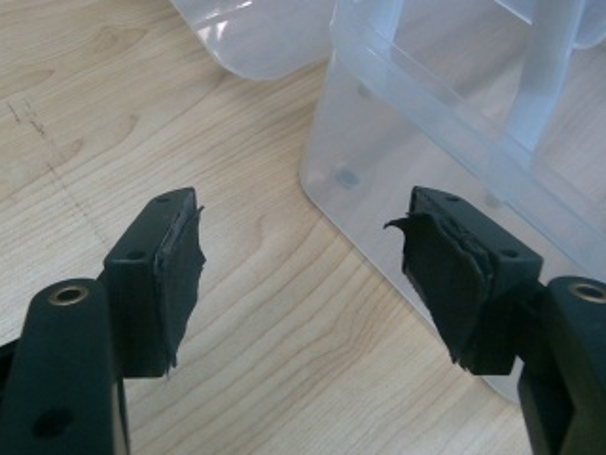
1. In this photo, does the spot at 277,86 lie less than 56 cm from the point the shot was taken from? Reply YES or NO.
YES
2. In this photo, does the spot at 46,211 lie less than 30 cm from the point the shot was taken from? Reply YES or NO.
YES
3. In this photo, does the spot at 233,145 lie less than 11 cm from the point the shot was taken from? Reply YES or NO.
NO
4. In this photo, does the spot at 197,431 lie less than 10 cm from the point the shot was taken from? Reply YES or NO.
NO
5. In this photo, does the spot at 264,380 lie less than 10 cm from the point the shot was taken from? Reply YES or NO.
NO
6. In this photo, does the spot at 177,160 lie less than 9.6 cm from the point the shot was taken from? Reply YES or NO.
NO
